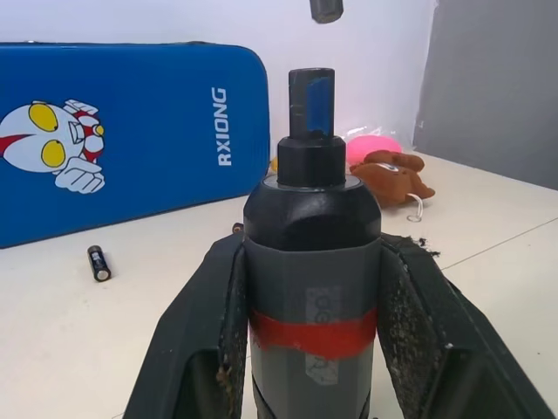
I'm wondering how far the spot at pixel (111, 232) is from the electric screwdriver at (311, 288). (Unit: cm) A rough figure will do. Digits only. 35
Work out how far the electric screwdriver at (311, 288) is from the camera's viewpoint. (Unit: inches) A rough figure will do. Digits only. 3
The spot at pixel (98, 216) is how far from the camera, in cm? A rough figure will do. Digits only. 37
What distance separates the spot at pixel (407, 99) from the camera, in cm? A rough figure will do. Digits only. 74
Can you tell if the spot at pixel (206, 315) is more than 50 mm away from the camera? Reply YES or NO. YES
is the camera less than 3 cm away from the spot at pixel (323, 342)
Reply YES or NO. NO
